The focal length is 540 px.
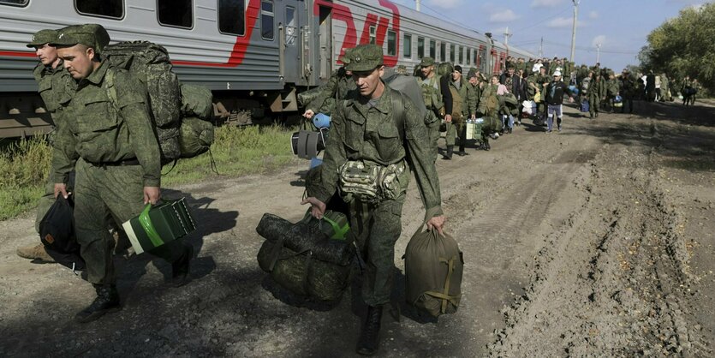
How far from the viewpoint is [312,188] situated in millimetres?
3600

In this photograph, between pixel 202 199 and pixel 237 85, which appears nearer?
pixel 202 199

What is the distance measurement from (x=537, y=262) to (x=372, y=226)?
2101mm

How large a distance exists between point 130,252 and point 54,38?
2.25 meters

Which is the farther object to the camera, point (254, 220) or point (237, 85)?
point (237, 85)

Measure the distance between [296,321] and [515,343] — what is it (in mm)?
1387

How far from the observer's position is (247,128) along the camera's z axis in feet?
36.8

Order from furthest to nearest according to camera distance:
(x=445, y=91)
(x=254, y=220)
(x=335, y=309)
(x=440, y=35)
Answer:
(x=440, y=35) → (x=445, y=91) → (x=254, y=220) → (x=335, y=309)

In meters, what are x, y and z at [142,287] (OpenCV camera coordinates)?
(-1.59, 0.80, 4.03)

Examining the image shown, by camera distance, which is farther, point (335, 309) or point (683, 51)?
point (683, 51)

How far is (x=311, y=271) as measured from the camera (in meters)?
3.22

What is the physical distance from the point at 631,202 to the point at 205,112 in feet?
18.1

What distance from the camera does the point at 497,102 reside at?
1253 cm

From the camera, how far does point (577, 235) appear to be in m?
5.53

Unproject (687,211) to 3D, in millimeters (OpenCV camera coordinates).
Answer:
(3892, 379, 6414)

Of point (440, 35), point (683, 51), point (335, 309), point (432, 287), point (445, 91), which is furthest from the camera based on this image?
point (683, 51)

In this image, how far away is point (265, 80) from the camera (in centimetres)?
1171

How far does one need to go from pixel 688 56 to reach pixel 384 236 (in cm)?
2061

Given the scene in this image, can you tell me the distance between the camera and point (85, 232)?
3385mm

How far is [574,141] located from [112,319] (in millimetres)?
11745

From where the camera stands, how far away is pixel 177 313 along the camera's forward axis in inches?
142

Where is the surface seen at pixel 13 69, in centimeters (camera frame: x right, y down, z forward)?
(-455, -144, 718)

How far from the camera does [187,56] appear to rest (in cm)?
954
